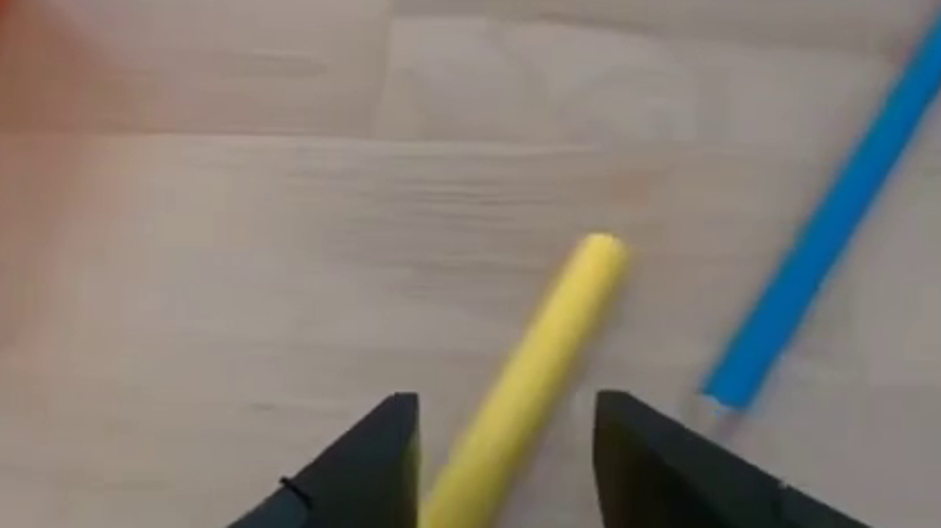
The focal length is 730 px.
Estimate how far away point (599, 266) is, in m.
0.138
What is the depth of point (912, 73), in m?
0.153
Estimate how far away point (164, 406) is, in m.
0.138
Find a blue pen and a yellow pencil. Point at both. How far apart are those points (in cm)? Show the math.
Blue pen: at (885, 141), depth ≈ 14.7 cm
Yellow pencil: at (515, 404), depth ≈ 12.9 cm
Gap across the image ≈ 9.2 cm
Depth gap = 14.7 - 12.9 = 1.8 cm
Distance = √(gap across the image² + depth gap²) = √(9.2² + 1.8²) = 9.4 cm
